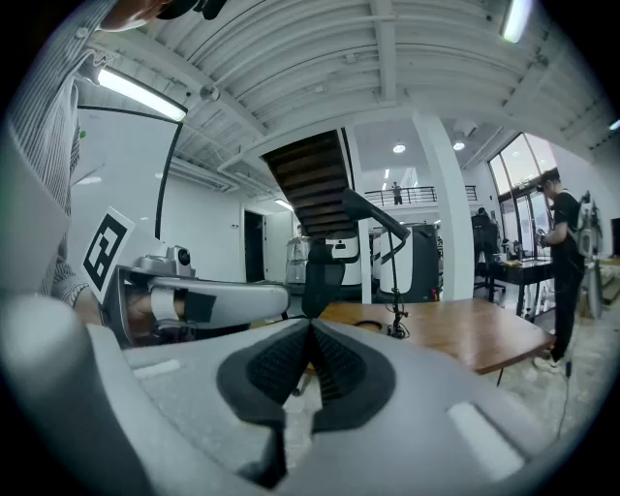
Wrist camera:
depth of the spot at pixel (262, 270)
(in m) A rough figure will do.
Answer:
4.3
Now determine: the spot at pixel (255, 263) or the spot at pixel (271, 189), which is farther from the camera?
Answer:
spot at pixel (255, 263)
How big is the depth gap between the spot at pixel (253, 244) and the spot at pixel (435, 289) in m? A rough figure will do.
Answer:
2.7
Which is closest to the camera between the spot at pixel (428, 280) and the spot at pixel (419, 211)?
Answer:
spot at pixel (428, 280)
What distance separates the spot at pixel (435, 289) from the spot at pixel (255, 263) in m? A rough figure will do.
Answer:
4.1
